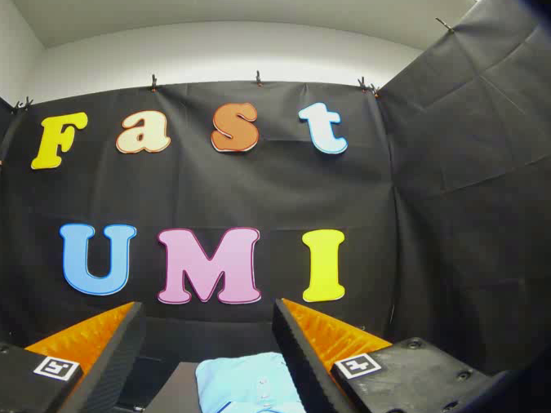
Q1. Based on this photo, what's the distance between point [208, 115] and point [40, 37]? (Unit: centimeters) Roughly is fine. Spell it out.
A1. Two hundred twenty-three centimetres.

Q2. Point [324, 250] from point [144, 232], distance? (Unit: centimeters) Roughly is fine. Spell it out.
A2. Sixty-three centimetres.

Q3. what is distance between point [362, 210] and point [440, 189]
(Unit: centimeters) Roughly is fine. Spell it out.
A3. Thirty-two centimetres.

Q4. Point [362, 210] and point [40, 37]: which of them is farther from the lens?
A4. Point [40, 37].

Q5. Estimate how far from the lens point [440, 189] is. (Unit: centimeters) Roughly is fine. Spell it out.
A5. Eighty-three centimetres.

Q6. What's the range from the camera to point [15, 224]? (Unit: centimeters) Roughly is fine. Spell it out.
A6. Seventy centimetres.

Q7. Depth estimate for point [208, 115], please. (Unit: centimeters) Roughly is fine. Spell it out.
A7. One hundred two centimetres.

